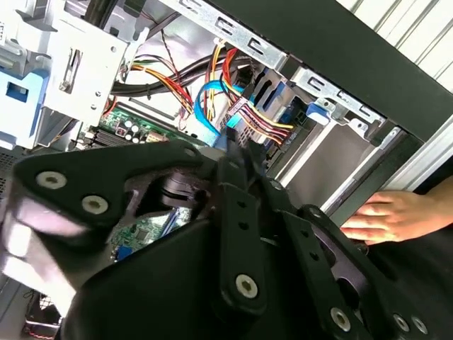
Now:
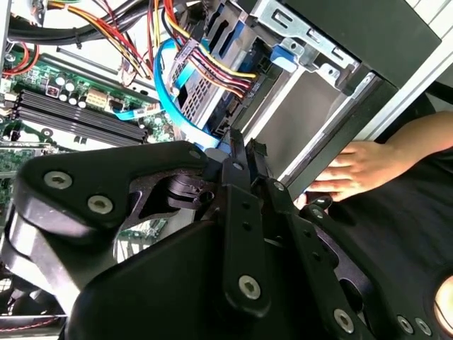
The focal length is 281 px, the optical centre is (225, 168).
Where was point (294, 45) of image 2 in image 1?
[326, 103]
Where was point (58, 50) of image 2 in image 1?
[130, 100]
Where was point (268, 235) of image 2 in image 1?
on the gripper
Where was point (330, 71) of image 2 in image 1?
[359, 125]
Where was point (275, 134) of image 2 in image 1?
[310, 178]
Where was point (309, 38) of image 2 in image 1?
[339, 99]
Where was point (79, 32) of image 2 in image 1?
[150, 87]
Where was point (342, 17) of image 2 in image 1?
[367, 83]
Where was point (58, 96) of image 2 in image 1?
[124, 136]
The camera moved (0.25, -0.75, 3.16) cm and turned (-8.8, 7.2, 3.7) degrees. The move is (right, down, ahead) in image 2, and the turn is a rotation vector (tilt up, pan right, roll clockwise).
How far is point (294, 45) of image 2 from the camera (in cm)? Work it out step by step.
In image 1: (326, 103)
Lens distortion: small
Corrected for the turn = (326, 103) rotated by (8.8, -7.2, -3.7) degrees = (286, 53)
Shift in x = 286 − 294 = -8 px, too small to triangulate
Estimated depth ≈ 17.2 cm
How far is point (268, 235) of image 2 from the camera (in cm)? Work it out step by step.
In image 1: it moves with the camera, so can't triangulate
Estimated depth ≈ 10.6 cm
